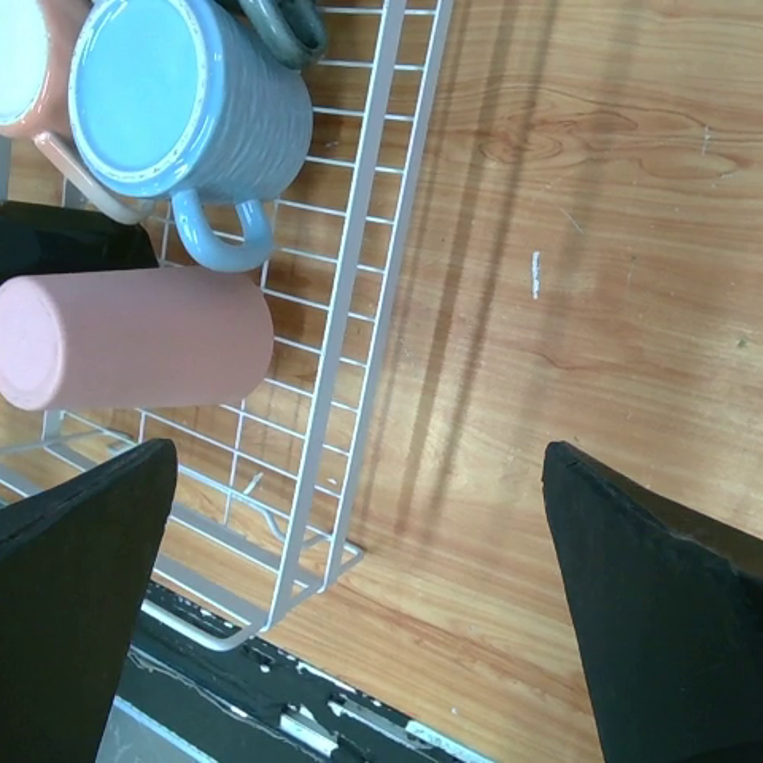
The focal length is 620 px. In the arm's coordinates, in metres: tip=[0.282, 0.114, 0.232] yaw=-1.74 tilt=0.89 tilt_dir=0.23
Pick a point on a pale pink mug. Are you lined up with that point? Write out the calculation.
Pale pink mug: at (15, 64)
Spot straight below the gripper: (544, 389)
Gap right in the picture ~ -0.244 m
Gap up in the picture ~ 0.170 m
Picture right, in the arm's axes = (cos(yaw), sin(yaw)) = (cos(-1.74), sin(-1.74)) = (-0.168, -0.986)
Picture up, in the arm's axes = (-sin(yaw), cos(yaw)) = (0.986, -0.168)
Move = gap right * picture right + gap up * picture up = -0.244 * (-0.168, -0.986) + 0.170 * (0.986, -0.168) = (0.209, 0.212) m
Goal = tip + move = (0.282, 0.114) + (0.209, 0.212) = (0.491, 0.326) m
Distance to move = sqrt(0.209**2 + 0.212**2) = 0.298 m
Lined up (within 0.02 m)? 0.298 >= 0.02, so no
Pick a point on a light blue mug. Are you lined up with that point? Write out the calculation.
Light blue mug: at (182, 96)
Spot straight below the gripper: (544, 389)
Gap right in the picture ~ -0.136 m
Gap up in the picture ~ 0.138 m
Picture right, in the arm's axes = (cos(yaw), sin(yaw)) = (cos(-1.74), sin(-1.74)) = (-0.168, -0.986)
Picture up, in the arm's axes = (-sin(yaw), cos(yaw)) = (0.986, -0.168)
Move = gap right * picture right + gap up * picture up = -0.136 * (-0.168, -0.986) + 0.138 * (0.986, -0.168) = (0.159, 0.111) m
Goal = tip + move = (0.282, 0.114) + (0.159, 0.111) = (0.441, 0.225) m
Distance to move = sqrt(0.159**2 + 0.111**2) = 0.194 m
Lined up (within 0.02 m)? 0.194 >= 0.02, so no
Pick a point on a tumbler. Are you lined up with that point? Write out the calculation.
Tumbler: at (126, 342)
Spot straight below the gripper: (544, 389)
Gap right in the picture ~ -0.165 m
Gap up in the picture ~ 0.027 m
Picture right, in the arm's axes = (cos(yaw), sin(yaw)) = (cos(-1.74), sin(-1.74)) = (-0.168, -0.986)
Picture up, in the arm's axes = (-sin(yaw), cos(yaw)) = (0.986, -0.168)
Move = gap right * picture right + gap up * picture up = -0.165 * (-0.168, -0.986) + 0.027 * (0.986, -0.168) = (0.054, 0.158) m
Goal = tip + move = (0.282, 0.114) + (0.054, 0.158) = (0.336, 0.272) m
Distance to move = sqrt(0.054**2 + 0.158**2) = 0.167 m
Lined up (within 0.02 m)? 0.167 >= 0.02, so no
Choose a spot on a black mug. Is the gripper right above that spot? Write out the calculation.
Black mug: at (23, 255)
Spot straight below the gripper: (544, 389)
Gap right in the picture ~ -0.245 m
Gap up in the picture ~ 0.073 m
Picture right, in the arm's axes = (cos(yaw), sin(yaw)) = (cos(-1.74), sin(-1.74)) = (-0.168, -0.986)
Picture up, in the arm's axes = (-sin(yaw), cos(yaw)) = (0.986, -0.168)
Move = gap right * picture right + gap up * picture up = -0.245 * (-0.168, -0.986) + 0.073 * (0.986, -0.168) = (0.113, 0.229) m
Goal = tip + move = (0.282, 0.114) + (0.113, 0.229) = (0.395, 0.343) m
Distance to move = sqrt(0.113**2 + 0.229**2) = 0.255 m
Lined up (within 0.02 m)? 0.255 >= 0.02, so no
